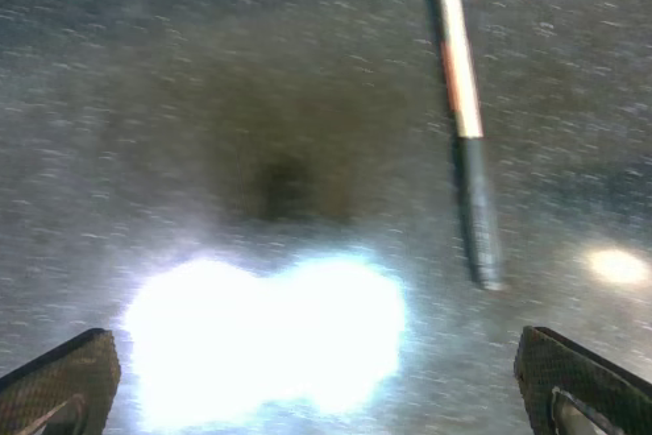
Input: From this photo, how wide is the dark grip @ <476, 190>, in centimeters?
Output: The dark grip @ <476, 190>: about 1.7 cm.
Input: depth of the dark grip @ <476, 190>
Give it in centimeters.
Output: Its depth is about 22.4 cm.
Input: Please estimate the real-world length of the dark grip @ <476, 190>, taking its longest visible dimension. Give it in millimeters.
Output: It measures roughly 79 mm.
